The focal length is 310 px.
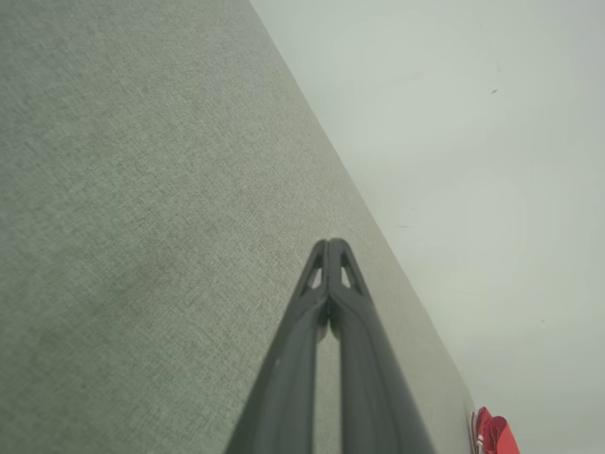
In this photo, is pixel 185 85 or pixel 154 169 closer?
pixel 154 169

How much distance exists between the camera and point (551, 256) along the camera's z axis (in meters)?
0.584

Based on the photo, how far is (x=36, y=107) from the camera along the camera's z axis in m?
0.149

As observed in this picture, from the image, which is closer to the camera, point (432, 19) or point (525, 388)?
point (432, 19)

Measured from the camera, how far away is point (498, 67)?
464mm

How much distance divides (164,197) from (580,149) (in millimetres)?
651

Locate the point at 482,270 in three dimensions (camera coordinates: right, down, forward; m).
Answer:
(0.399, 0.097, 0.635)

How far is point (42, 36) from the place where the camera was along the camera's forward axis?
0.165 metres

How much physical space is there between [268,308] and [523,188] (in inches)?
22.12

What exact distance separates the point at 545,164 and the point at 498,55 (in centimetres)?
21.1

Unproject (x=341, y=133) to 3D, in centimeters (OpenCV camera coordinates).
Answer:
(7.5, -17.3, 56.9)

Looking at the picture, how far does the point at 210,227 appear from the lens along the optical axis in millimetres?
204

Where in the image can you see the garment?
[494, 434]

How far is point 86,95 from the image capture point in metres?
0.171

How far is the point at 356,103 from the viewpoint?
53.9cm

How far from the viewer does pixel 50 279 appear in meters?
0.129

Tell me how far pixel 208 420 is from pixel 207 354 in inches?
1.32

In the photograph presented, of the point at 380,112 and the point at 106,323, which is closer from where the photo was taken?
the point at 106,323
